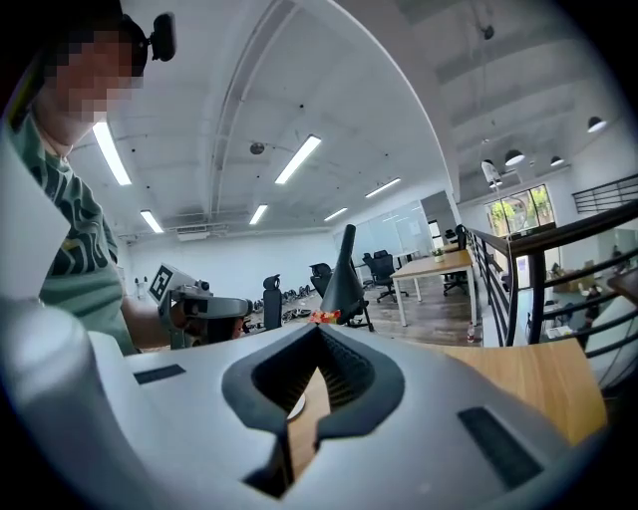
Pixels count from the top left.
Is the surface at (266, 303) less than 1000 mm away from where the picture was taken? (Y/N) N.
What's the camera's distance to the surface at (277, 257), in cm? 586 cm.
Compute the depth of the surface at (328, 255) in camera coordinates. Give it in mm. 7329 mm.
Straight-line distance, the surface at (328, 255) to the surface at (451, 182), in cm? 565 cm.
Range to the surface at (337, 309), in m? 0.40 m.
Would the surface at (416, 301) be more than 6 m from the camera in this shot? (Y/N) N.
